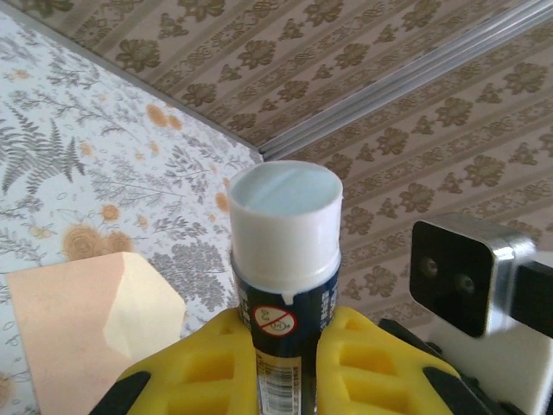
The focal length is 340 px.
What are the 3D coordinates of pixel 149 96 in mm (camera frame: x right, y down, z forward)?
(-210, -180, 540)

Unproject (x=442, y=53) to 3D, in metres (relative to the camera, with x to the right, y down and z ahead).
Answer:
(0.348, -0.329, 0.710)

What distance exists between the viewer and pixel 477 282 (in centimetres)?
12.8

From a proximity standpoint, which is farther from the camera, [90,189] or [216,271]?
[216,271]

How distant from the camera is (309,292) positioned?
0.073 metres

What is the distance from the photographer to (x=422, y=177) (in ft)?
2.353

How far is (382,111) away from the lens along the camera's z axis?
781mm

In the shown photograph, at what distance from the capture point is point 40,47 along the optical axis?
1.297ft

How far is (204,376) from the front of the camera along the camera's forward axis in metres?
0.073

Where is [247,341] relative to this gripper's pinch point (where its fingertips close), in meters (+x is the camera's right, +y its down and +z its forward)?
(-0.009, -0.005, -0.019)

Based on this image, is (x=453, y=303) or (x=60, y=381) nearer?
(x=453, y=303)

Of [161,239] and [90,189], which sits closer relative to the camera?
[90,189]

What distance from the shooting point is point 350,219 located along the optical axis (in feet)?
2.547

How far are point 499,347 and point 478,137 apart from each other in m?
0.658

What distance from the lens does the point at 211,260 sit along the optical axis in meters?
0.515

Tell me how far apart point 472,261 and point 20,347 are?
1.072 feet

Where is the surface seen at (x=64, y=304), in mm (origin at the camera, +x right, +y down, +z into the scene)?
(-198, 89, 306)

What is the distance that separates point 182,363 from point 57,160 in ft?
1.218

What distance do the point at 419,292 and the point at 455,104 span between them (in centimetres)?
68.0

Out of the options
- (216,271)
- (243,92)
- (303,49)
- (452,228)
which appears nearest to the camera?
(452,228)

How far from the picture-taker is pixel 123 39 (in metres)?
0.493

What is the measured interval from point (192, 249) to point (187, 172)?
137mm

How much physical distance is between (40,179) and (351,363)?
371 mm

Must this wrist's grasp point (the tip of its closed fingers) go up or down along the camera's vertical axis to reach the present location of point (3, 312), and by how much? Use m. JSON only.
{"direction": "down", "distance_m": 0.049}

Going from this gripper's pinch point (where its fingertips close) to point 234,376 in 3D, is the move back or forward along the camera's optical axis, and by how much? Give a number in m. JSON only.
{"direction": "back", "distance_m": 0.031}

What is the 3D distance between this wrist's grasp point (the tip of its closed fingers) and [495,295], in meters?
0.084

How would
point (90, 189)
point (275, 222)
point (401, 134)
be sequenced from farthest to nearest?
point (401, 134) > point (90, 189) > point (275, 222)
